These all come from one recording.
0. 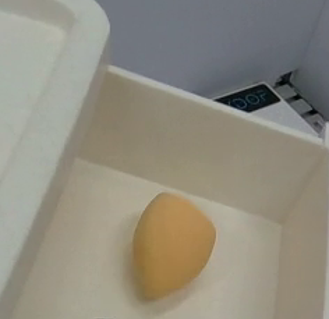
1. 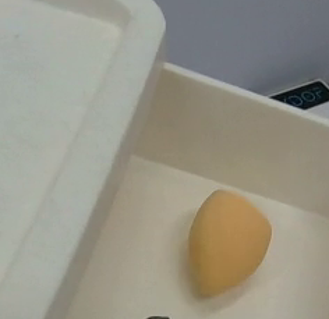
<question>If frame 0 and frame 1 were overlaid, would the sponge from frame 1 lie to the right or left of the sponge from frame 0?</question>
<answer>right</answer>
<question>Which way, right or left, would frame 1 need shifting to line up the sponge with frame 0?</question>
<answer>left</answer>
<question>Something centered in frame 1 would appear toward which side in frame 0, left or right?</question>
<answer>left</answer>
